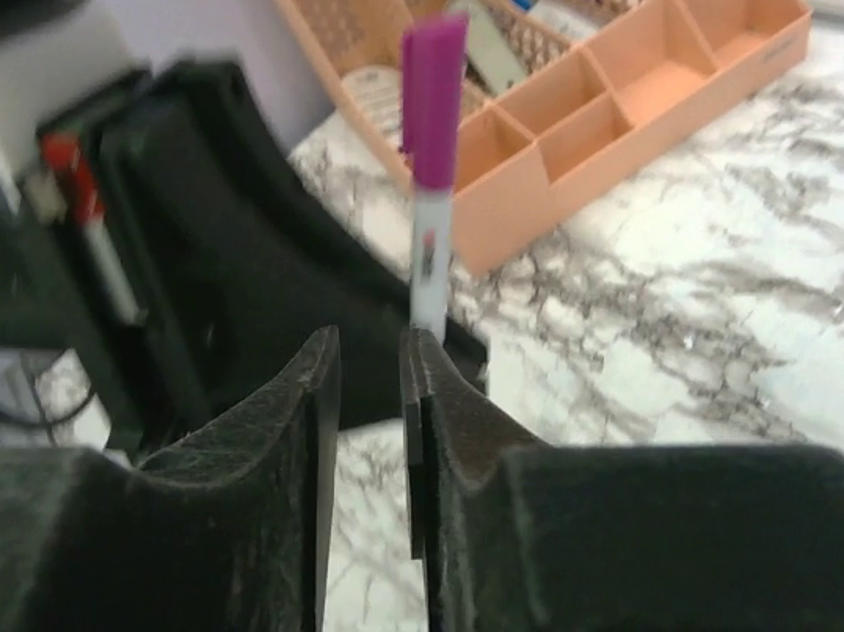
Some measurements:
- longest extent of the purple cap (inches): 1.5
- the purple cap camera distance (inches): 5.2
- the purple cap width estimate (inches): 0.5
